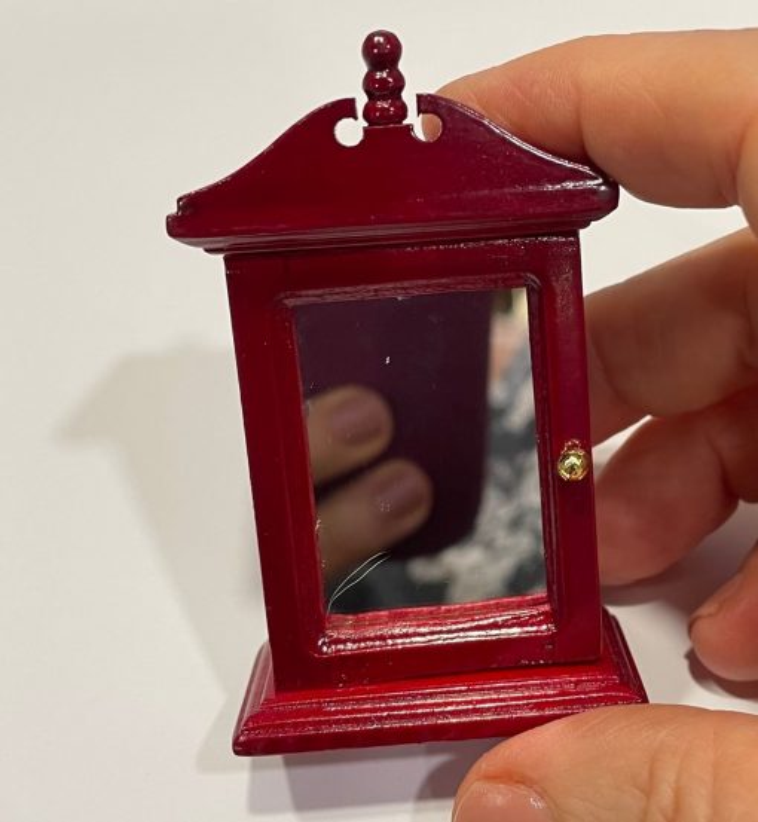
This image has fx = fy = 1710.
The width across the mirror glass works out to 3 centimeters.
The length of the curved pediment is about 5 centimeters.
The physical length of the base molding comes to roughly 5 centimeters.
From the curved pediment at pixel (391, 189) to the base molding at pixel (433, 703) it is 6 centimeters.
